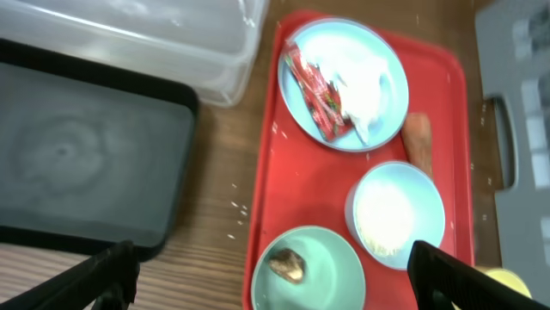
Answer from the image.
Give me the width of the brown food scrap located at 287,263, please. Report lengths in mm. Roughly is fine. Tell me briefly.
Best guess: 37 mm.

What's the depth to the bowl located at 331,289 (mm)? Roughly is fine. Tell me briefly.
Roughly 321 mm.

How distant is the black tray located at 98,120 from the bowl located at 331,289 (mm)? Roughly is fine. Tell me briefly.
Straight line: 327 mm.

